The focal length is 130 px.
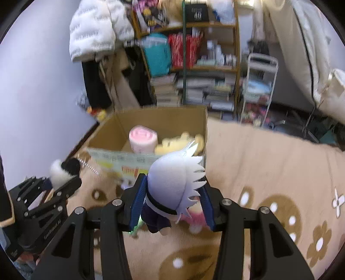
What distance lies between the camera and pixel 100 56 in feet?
2.225

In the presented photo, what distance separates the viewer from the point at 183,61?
0.739 metres

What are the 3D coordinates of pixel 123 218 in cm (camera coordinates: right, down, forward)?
(-2.8, 4.4, 6.5)

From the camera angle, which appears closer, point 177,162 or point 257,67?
point 177,162

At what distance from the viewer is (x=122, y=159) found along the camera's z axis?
0.763ft

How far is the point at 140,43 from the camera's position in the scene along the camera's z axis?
70.2cm

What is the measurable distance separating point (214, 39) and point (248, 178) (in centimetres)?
107.6

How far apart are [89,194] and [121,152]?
0.523 ft

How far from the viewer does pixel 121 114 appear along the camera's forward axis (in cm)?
34.1

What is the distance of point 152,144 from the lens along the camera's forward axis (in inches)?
12.64

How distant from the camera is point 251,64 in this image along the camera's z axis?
0.543 meters

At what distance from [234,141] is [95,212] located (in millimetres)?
356

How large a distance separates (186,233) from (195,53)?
968mm

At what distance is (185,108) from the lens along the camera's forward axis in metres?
0.294

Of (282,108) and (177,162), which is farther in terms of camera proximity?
(282,108)

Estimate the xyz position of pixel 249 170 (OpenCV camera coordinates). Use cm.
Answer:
(18.6, 6.5, 27.4)

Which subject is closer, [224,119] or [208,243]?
[208,243]
